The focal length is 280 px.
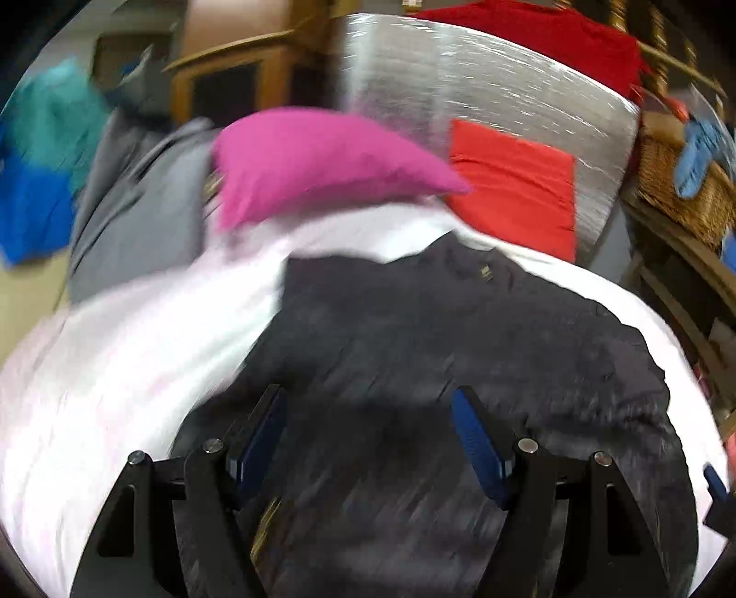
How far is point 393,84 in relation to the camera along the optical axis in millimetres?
665

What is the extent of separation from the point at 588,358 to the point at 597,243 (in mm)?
896

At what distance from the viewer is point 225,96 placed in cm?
59.9

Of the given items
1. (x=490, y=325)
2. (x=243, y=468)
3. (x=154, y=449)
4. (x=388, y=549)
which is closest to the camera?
(x=243, y=468)

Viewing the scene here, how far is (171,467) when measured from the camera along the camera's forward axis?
60mm

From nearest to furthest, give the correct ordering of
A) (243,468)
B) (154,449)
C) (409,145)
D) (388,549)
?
(243,468), (388,549), (154,449), (409,145)

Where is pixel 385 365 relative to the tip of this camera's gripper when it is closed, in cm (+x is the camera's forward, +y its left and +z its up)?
(7.0, -1.3, 0.0)

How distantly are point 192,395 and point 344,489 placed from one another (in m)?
0.15

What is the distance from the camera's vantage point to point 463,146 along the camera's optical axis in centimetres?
69.2

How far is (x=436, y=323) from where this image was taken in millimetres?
254

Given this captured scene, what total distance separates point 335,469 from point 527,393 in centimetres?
15.3

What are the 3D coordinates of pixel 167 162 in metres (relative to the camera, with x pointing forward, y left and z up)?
(0.392, 0.395, 0.304)

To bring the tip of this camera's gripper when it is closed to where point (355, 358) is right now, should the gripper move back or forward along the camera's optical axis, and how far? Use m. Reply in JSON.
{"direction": "forward", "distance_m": 0.071}

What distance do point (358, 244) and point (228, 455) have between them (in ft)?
1.36

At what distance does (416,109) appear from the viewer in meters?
0.71

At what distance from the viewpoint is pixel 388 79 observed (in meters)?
0.66

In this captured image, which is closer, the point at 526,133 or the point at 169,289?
the point at 169,289

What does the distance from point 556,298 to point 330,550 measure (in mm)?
371

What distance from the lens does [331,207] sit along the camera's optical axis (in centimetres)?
47.5

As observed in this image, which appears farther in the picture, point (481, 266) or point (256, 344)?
point (481, 266)

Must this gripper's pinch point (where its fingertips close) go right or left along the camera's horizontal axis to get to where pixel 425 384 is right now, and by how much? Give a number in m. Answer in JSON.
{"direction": "right", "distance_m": 0.040}

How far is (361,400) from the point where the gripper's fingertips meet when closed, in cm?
4.7

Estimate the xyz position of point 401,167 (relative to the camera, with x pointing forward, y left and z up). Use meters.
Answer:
(0.417, -0.056, 0.245)

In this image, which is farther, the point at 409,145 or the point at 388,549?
the point at 409,145

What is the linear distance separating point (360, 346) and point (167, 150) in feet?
1.91

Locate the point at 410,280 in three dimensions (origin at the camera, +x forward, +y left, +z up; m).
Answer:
(0.315, -0.048, 0.041)

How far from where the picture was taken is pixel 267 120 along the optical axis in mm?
366
